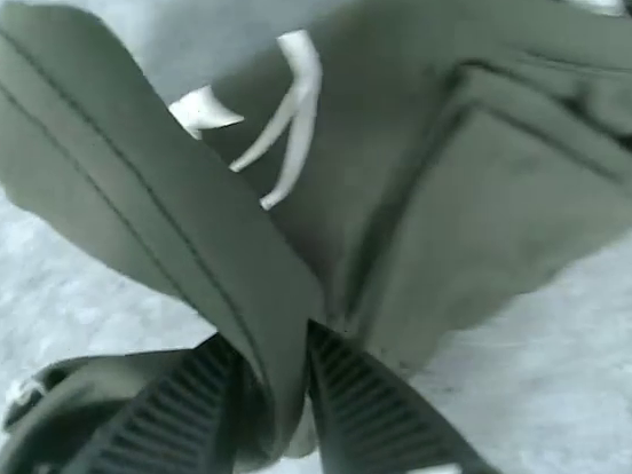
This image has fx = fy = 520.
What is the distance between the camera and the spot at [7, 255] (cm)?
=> Roughly 22 cm from the viewpoint.
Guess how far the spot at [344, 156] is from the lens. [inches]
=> Close to 8 in.
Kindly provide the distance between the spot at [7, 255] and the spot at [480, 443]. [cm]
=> They're about 23 cm apart.
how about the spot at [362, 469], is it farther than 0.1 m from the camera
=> No.
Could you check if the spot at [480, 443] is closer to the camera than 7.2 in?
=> No.
